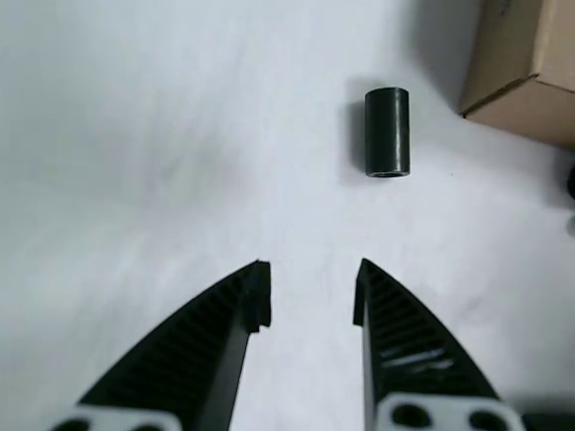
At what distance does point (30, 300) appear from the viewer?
7.22 inches

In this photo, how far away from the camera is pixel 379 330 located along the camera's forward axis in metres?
0.100

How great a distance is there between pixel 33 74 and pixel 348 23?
0.468ft

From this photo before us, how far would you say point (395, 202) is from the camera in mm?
203

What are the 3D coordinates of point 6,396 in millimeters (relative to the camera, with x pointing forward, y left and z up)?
(179, 112, -72)

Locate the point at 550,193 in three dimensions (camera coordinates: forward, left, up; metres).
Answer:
(0.208, -0.124, 0.010)

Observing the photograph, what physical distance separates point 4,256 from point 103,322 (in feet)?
0.159

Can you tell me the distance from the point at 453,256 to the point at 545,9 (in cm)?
10.4

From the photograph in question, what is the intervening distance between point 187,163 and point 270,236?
0.158ft

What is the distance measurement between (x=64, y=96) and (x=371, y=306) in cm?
16.1

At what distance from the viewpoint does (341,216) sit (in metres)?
0.199

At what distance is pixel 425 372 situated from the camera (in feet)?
0.284

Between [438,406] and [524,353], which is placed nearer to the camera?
[438,406]

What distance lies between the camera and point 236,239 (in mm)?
193

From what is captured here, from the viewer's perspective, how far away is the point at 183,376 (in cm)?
8.9

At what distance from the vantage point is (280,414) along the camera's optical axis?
188mm

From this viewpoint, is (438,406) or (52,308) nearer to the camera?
(438,406)

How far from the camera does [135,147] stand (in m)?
0.193

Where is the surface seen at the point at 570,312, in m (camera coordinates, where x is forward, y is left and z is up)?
(0.203, -0.130, -0.044)

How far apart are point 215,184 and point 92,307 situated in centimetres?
7.1
